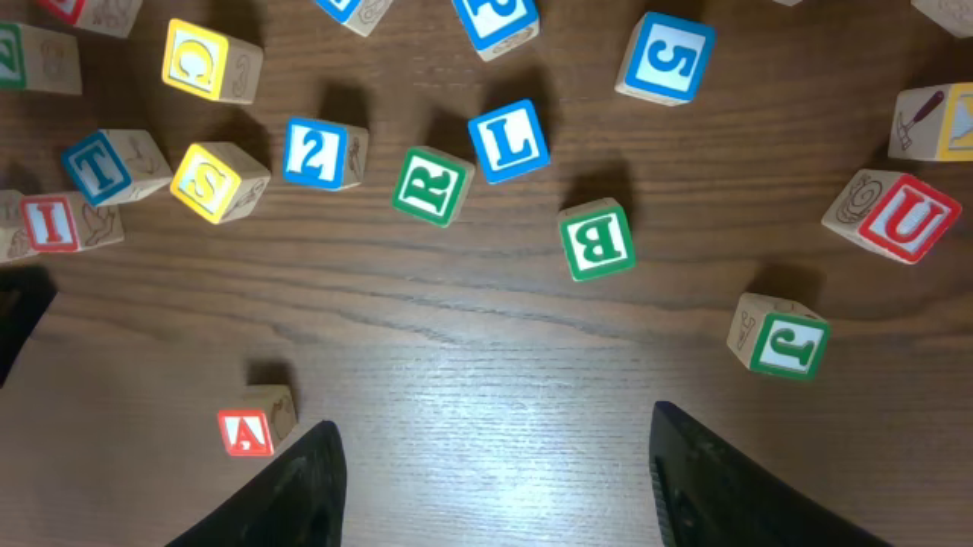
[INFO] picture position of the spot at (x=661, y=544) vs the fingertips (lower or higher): lower
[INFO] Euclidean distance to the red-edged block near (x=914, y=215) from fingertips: 0.22m
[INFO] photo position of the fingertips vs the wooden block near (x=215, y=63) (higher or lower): lower
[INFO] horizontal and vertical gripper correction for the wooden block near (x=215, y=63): left 0.12m, then up 0.06m
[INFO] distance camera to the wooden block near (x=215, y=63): 0.23m
